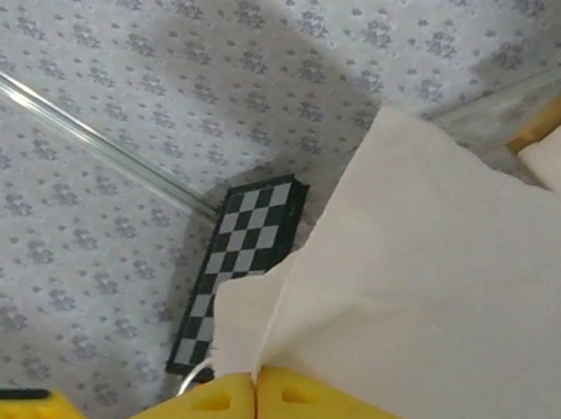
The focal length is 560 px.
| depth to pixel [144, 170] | 1.086 m |
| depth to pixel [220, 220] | 1.044 m |
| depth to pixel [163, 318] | 1.055 m |
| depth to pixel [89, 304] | 0.950 m |
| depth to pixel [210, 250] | 1.015 m |
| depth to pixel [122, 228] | 1.037 m |
